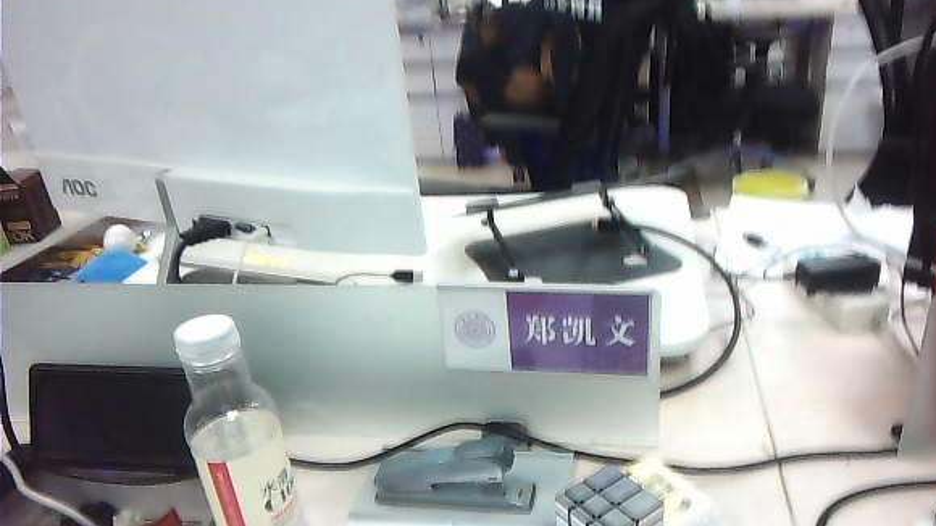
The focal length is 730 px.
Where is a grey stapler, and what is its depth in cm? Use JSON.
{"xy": [457, 476], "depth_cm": 60.3}
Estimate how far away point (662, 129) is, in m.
3.693
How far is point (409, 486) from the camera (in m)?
0.616
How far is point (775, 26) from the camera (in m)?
3.768
